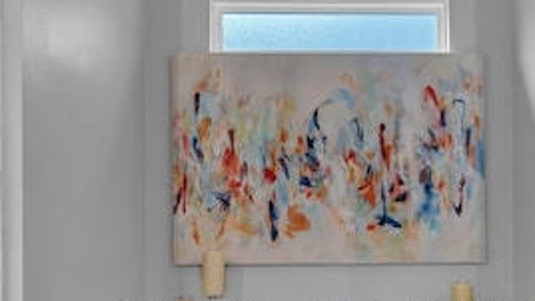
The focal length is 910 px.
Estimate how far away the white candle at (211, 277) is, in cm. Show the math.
Opposite edges: (213, 250), (213, 299)
Physical span ≈ 18.2 cm
Span in the image = 299 - 250 = 49 px
Distance from the camera = focal length * physical span / span in the image = 910 * 18.2 / 49 = 338.0 cm
